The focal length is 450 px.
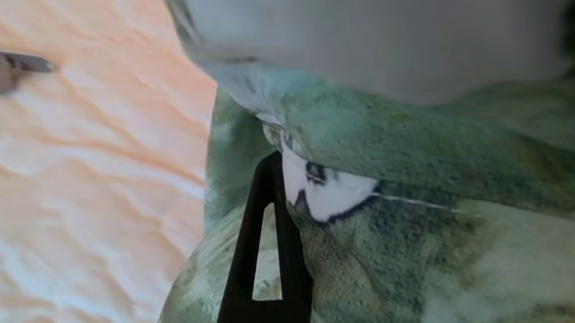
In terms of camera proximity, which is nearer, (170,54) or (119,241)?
(119,241)

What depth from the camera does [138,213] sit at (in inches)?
17.31

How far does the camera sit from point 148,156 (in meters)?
0.481

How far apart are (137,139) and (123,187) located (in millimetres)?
64

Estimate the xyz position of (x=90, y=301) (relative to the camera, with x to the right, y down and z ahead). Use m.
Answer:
(-0.178, 0.126, 0.382)

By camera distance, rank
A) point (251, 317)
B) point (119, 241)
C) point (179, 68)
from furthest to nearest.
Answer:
point (179, 68) > point (119, 241) > point (251, 317)

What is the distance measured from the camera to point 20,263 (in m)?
0.390

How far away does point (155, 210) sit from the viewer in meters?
0.444

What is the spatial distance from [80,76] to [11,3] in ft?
0.569

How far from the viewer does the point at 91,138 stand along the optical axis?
19.02 inches

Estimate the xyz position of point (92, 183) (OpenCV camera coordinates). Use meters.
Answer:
(-0.203, 0.023, 0.450)

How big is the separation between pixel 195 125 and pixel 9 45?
267 millimetres

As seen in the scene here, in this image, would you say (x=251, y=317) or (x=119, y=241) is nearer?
(x=251, y=317)

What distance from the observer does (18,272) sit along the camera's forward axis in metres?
0.384

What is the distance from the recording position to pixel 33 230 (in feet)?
1.345

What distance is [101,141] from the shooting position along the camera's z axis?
48.3 centimetres

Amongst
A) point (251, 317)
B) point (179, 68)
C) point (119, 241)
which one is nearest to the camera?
point (251, 317)

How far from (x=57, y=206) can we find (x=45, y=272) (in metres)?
0.070

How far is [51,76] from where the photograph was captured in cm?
52.6

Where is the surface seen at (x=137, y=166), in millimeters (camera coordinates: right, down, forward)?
(-163, 6, 471)

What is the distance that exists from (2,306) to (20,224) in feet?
0.267

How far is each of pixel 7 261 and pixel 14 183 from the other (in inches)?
3.41
